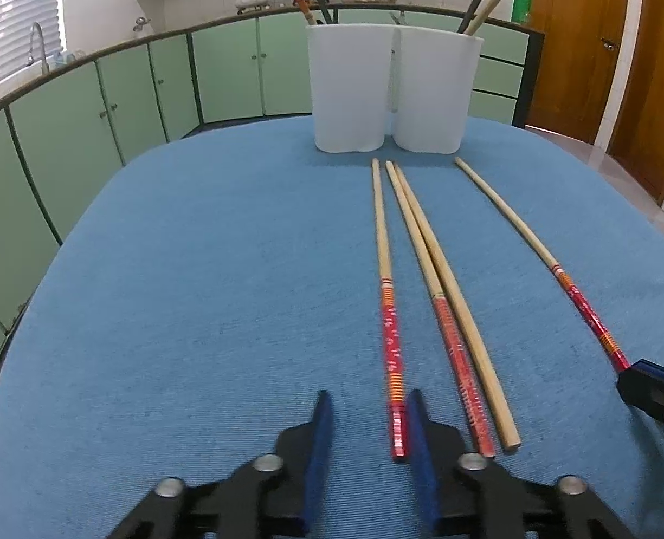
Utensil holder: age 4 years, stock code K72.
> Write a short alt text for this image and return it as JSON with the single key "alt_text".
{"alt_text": "Wooden chopsticks on a blue surface in front of a white two-cup holder, seen from above a black robotic gripper"}
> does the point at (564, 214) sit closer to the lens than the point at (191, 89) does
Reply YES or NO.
YES
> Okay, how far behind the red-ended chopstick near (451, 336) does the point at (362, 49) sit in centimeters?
8.5 centimeters
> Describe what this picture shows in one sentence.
Black gripper fingers reach over a blue cloth-covered surface where wooden chopsticks, some with red patterned ends, lie in front of two joined white cups, with green cabinets behind.
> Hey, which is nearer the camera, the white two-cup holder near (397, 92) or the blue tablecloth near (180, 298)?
The blue tablecloth
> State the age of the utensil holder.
The utensil holder is 4 years old.
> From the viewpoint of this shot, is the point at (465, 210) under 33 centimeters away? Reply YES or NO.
YES
